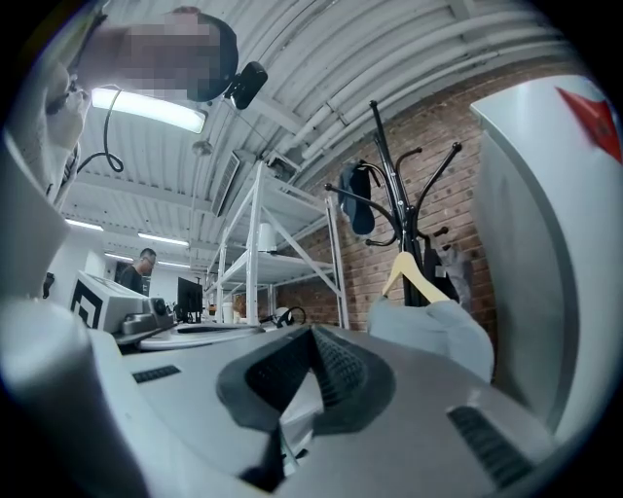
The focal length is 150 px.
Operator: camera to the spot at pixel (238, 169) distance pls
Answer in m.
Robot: 1.395 metres
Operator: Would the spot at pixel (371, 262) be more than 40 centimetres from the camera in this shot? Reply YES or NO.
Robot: YES
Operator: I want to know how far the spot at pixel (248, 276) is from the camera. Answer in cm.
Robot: 55.9 centimetres
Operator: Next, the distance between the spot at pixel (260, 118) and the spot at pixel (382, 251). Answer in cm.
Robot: 163.6 centimetres
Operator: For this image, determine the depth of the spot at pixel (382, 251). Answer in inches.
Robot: 33.3 inches
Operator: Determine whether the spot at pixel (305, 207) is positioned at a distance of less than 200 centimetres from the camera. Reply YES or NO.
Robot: YES
